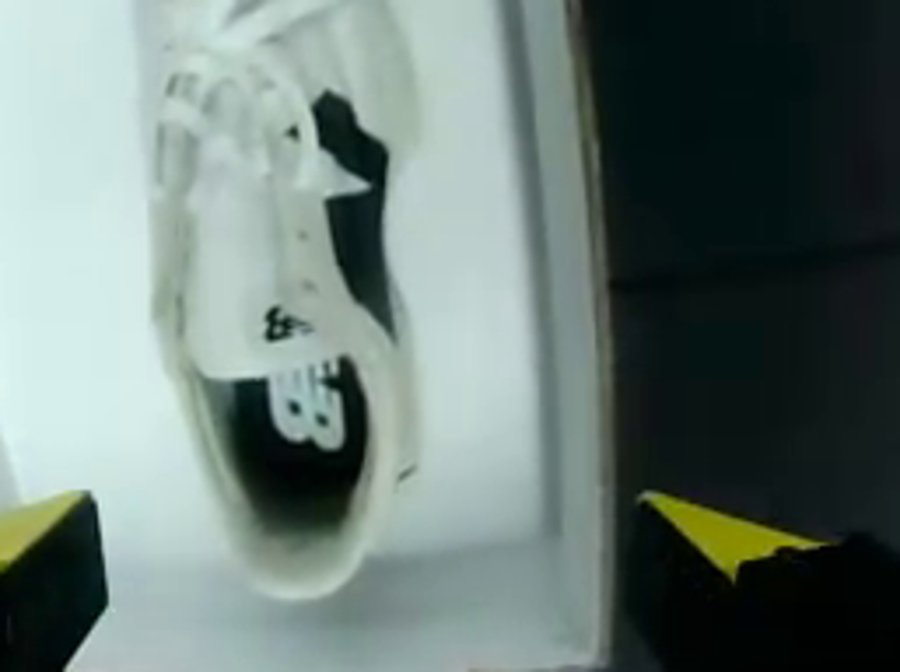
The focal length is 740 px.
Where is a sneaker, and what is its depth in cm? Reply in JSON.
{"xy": [281, 103], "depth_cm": 24.2}
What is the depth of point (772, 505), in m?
0.337
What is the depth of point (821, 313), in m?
0.322
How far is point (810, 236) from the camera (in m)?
0.317
